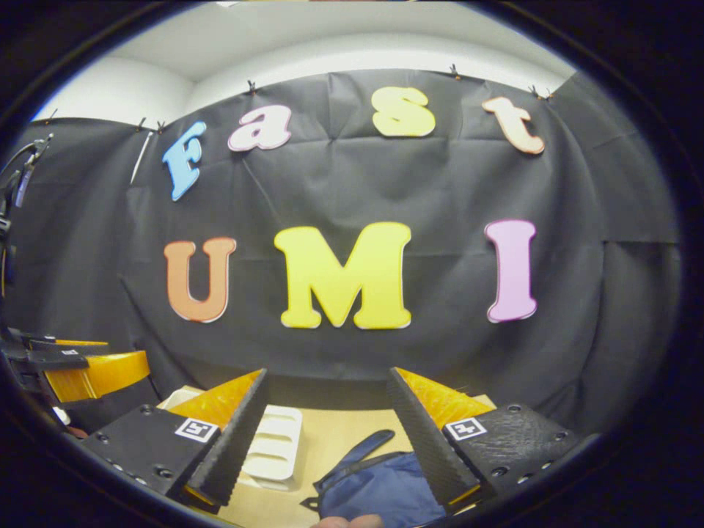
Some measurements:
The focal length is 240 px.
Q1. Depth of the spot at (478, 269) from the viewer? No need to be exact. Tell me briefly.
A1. Seen from the camera, the spot at (478, 269) lies at a depth of 57 centimetres.

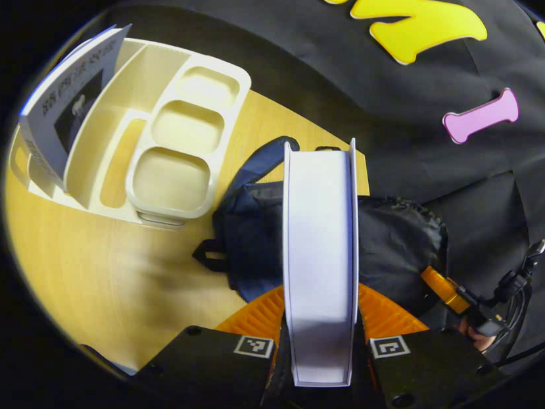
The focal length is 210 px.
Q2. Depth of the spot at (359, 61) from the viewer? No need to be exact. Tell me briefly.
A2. Seen from the camera, the spot at (359, 61) lies at a depth of 33 centimetres.

